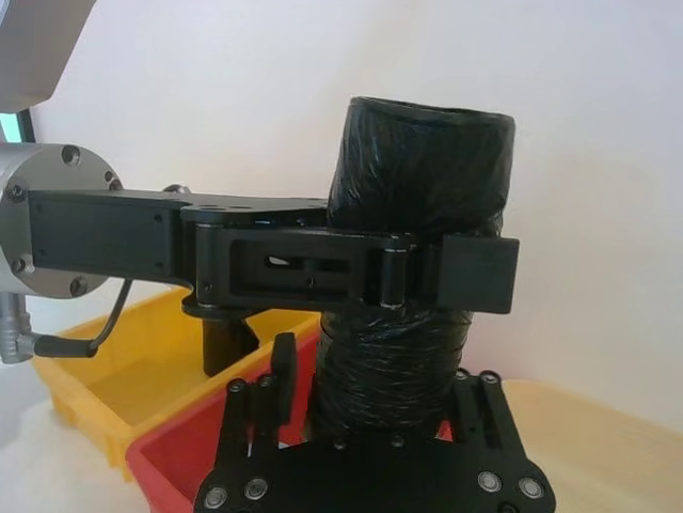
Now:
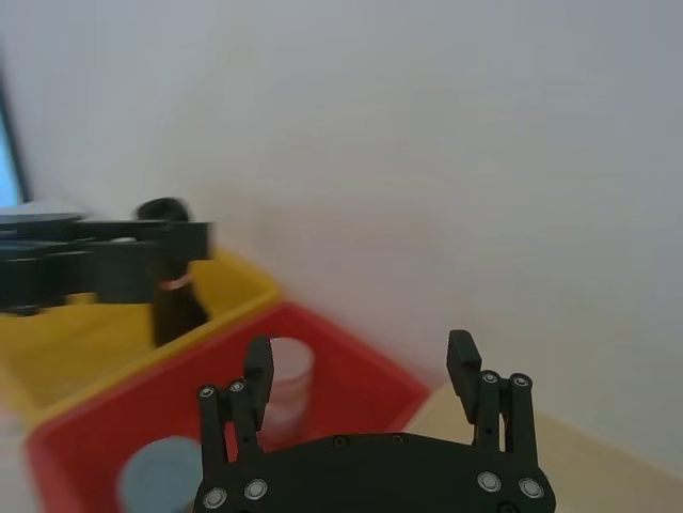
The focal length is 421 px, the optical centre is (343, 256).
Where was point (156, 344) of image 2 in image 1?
[210, 374]
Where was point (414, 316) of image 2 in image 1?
hidden
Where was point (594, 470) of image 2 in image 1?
[645, 456]
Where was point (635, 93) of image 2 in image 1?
[642, 114]
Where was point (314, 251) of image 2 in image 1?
hidden
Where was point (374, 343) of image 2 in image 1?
hidden
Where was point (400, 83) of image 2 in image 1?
hidden
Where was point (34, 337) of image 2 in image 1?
[96, 372]
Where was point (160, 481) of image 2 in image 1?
hidden
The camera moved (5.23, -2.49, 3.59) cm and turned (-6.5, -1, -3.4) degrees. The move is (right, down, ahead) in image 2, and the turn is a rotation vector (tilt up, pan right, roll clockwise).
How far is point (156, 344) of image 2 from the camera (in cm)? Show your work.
Same point in image 1: (210, 374)
Lens distortion: small
With the camera's turn undone = (210, 374) rotated by (6.5, 1, 3.4) degrees = (216, 316)
Parallax in x = 216 - 156 = 60 px
Pixels from centre = 216 - 343 = -127 px
Depth = (focal length · move right - pixels from centre · move ahead) / parallax = (421 · 5.23 - (-127) · 3.59) / 60 = (2201.83 - (-455.93)) / 60 = 2657.76 / 60 = 44.3 cm
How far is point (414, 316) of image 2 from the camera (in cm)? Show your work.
Same point in image 1: hidden, so can't triangulate
Depth ≈ 38.2 cm
